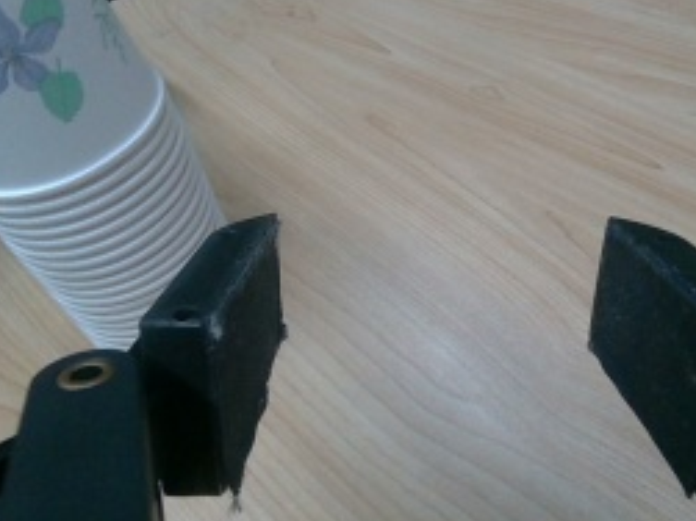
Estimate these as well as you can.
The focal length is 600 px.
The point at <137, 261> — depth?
Around 21cm.
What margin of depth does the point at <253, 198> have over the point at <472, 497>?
Around 11cm.
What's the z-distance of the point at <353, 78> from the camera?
Around 36cm.
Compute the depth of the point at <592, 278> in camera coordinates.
Around 24cm.
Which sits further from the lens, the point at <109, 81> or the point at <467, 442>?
The point at <467, 442>.
